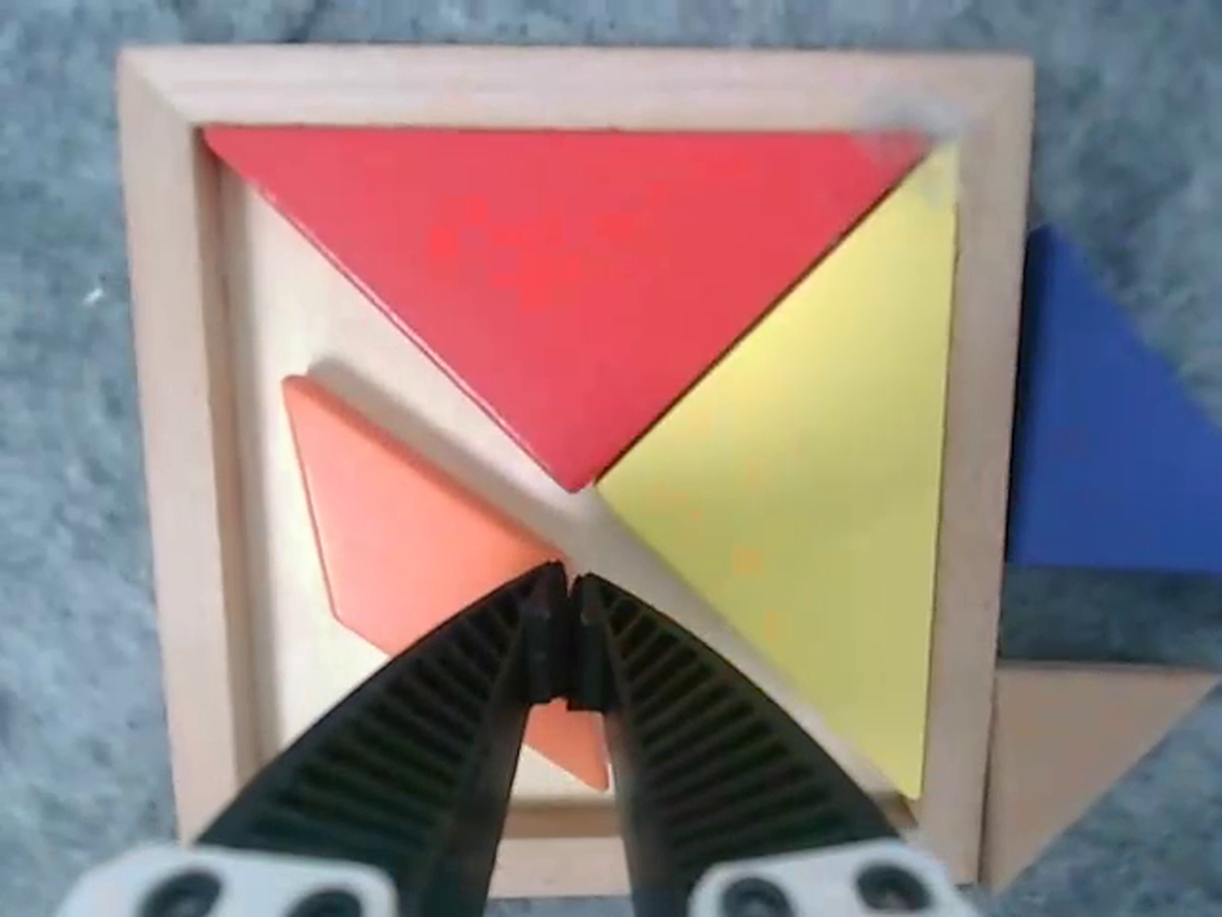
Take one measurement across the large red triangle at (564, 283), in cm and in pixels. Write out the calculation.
Physical span ≈ 4.8 cm
Edge pixels: (563, 484), (566, 132)
Span in the image = √((566 - 563)² + (484 - 132)²) = 352 px
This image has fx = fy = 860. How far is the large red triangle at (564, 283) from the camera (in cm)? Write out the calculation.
Distance = focal length · physical span / span in the image = 860 · 4.8 / 352 = 11.7 cm
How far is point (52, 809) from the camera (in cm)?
13.8
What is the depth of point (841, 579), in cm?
12.7
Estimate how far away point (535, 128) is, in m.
0.115
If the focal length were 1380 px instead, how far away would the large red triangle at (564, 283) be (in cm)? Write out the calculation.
Distance = focal length · physical span / span in the image = 1380 · 4.8 / 352 = 18.8 cm
